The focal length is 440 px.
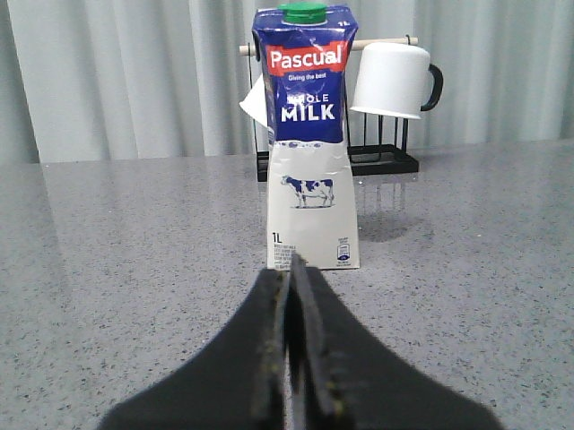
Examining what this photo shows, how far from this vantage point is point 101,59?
0.736 meters

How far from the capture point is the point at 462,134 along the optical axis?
78.4 centimetres

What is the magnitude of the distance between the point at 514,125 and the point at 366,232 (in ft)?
1.670

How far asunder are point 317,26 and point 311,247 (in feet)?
0.530

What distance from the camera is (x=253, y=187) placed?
0.588m

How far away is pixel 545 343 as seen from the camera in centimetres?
25.9

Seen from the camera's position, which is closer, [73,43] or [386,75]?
[386,75]

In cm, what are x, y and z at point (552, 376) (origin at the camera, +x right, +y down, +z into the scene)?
(13.9, 9.6, 23.3)

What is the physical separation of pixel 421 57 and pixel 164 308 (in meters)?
0.423

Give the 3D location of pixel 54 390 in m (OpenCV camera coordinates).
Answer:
(-0.127, 0.106, 0.241)

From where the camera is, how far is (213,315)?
0.302 metres

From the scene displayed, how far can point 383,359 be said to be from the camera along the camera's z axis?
7.3cm

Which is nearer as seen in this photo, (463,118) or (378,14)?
(378,14)

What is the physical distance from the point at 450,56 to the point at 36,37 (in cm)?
68.1

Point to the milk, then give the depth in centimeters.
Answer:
(307, 144), 30.7 centimeters

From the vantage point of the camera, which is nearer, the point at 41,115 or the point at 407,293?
the point at 407,293

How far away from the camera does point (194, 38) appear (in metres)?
0.718

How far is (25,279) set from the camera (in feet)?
1.205
